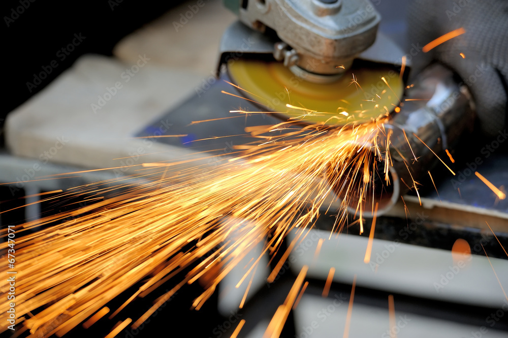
> Quick one: depth of the yellow cutting disc @ [320, 97]? Tell me briefly.
I'd say 43.1 centimetres.
> Which of these two is further from the camera: point [344, 184], point [141, 86]? Tell me briefly.
Farther: point [141, 86]
> Tell me how far into the scene the metal workpiece @ [419, 135] sits, measured from the camera. Tell me briefly.
I'd estimate 40.0 centimetres.
> Estimate the real-world distance between the metal workpiece @ [419, 135] and point [141, 86]. Tell me briefly.
The distance is about 24.0 centimetres.
> What depth would a depth sensor at the camera report for point [467, 177]? Tell me briefly.
Depth: 43.2 centimetres.
> what is distance between point [467, 177] and the yellow cutting disc @ [320, 97]
Tell me briefly.
Approximately 12.1 centimetres.
> I'd like to know the distance between point [344, 184] and point [86, 182]. Tell me briefly.
19.1 centimetres
> What's the distance from my viewpoint to point [86, 182]? Tell me briefly.
Maybe 44.3 centimetres.
